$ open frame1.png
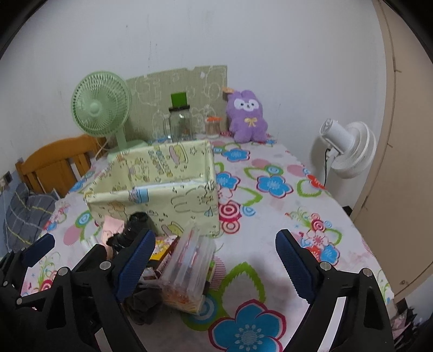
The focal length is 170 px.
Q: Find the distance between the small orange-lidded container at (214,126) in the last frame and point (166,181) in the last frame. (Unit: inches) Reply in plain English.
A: That's roughly 12.9 in.
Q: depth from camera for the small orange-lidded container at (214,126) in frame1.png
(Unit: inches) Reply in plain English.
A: 23.0 in from the camera.
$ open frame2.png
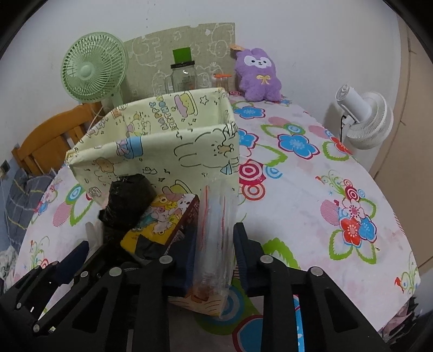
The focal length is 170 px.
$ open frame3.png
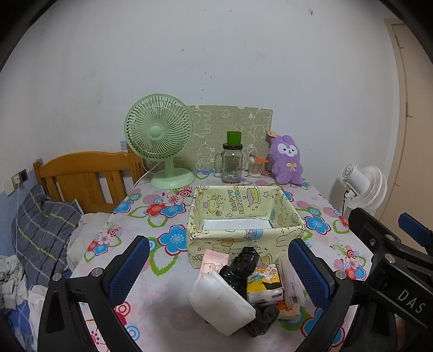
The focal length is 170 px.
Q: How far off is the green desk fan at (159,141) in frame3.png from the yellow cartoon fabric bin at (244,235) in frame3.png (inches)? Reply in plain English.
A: Just about 14.6 in.
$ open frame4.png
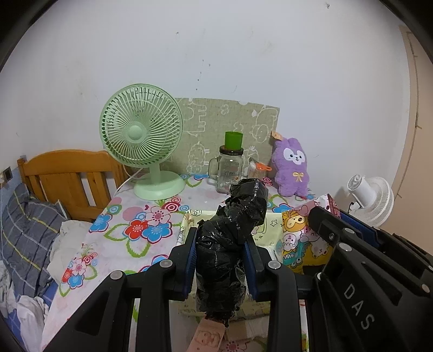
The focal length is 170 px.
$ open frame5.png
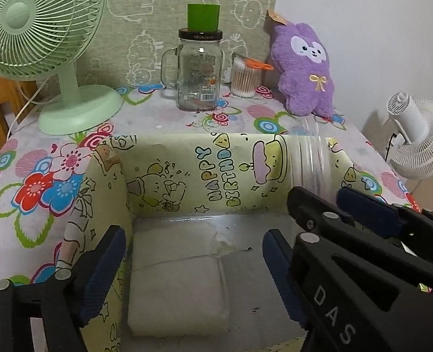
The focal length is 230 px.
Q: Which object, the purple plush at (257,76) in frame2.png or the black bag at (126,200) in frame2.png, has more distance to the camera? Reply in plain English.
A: Looks like the purple plush.
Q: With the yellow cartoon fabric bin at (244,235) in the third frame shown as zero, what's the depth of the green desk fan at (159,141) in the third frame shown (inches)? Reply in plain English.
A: Roughly 8.4 in farther from the camera.
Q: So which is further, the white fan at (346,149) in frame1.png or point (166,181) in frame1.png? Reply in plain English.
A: The white fan at (346,149) in frame1.png is further.
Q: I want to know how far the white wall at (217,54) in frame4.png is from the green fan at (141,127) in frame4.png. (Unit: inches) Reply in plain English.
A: They're about 14.8 in apart.
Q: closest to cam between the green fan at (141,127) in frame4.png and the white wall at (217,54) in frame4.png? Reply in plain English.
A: The green fan is the nearer one.
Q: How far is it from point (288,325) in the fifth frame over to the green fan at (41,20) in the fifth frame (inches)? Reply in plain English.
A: Estimated: 15.8 in.
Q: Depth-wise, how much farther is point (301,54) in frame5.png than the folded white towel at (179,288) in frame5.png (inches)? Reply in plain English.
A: Point (301,54) in frame5.png sits 9.7 in further back.
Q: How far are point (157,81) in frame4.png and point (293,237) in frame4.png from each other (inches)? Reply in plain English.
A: Around 23.6 in.
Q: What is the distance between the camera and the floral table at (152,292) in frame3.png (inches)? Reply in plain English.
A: About 9.1 in.
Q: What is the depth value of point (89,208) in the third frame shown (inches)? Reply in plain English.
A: Point (89,208) in the third frame shown sits about 30.8 in away.
